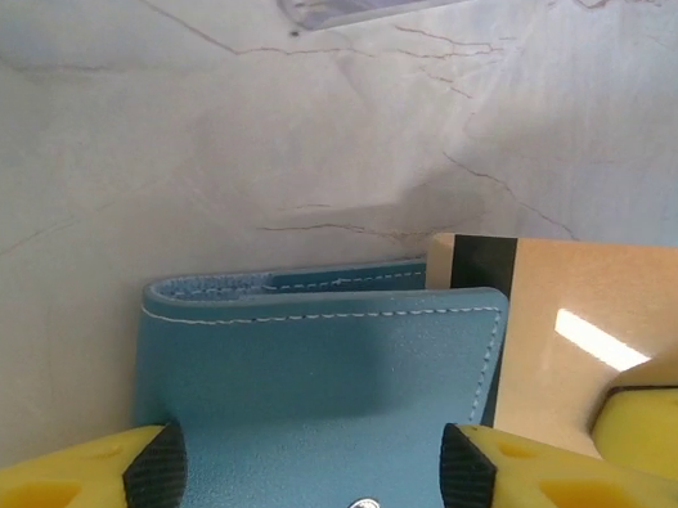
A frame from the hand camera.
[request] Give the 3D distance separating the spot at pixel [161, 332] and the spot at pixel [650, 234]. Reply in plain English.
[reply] The vector from the spot at pixel [161, 332] to the spot at pixel [650, 234] has a length of 19.9 cm.
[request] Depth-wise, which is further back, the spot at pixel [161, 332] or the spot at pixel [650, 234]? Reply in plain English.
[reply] In terms of distance to the camera, between the spot at pixel [161, 332] and the spot at pixel [650, 234] the larger belongs to the spot at pixel [650, 234].
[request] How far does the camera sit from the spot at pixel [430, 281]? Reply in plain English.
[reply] Measured from the camera, the spot at pixel [430, 281] is 11.4 cm away.
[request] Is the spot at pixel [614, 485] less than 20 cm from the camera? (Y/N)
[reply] Y
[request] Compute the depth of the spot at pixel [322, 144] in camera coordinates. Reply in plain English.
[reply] The camera is separated from the spot at pixel [322, 144] by 10.0 cm.
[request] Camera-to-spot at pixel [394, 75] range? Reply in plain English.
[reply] From the viewpoint of this photo, the spot at pixel [394, 75] is 10.7 cm away.
